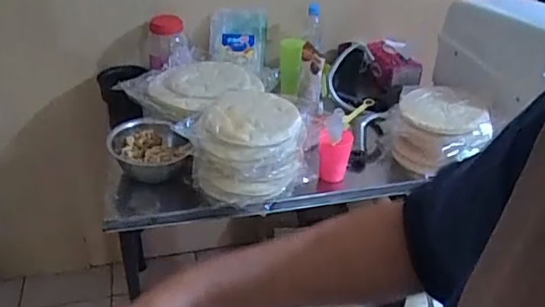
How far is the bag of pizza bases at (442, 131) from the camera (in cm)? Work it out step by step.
Endpoints: (392, 131), (493, 131)
Physical span: about 24.9 cm
Span in the image = 493 - 392 = 101 px
Focal length: about 540 px
Depth = focal length * physical span / span in the image = 540 * 24.9 / 101 = 133.1 cm
